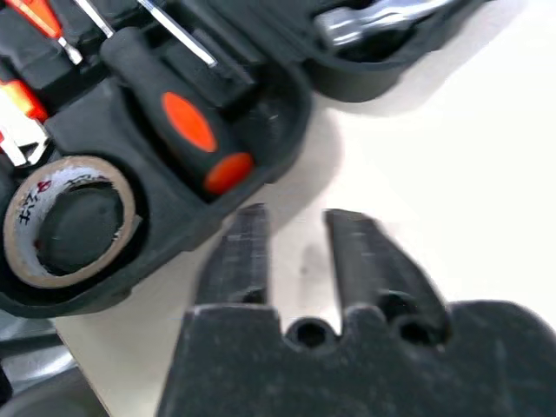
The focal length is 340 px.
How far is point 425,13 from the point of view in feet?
0.478

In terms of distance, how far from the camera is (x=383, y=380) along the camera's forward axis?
1.99 inches

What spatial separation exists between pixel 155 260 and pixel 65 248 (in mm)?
43

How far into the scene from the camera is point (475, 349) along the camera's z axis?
0.179 ft

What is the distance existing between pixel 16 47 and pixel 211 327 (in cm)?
17.1

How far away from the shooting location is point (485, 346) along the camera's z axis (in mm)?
55

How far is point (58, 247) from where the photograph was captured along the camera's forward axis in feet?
0.439

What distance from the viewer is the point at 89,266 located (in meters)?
0.123

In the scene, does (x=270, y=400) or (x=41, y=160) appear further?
(x=41, y=160)

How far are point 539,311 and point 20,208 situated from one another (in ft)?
0.636

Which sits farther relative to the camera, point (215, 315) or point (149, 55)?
point (149, 55)

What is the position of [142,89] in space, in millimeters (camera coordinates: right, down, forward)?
(-55, -48, 142)

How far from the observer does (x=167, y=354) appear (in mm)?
134

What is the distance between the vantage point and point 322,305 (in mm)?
132

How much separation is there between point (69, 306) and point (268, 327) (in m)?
0.091

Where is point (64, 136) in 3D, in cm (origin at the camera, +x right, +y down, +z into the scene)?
(-8.6, -2.9, 14.1)

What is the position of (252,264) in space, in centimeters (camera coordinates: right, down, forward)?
(-0.5, 1.3, 7.7)

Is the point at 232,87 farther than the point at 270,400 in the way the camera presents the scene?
Yes

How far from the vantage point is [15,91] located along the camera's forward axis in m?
0.150

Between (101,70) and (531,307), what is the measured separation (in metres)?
0.202
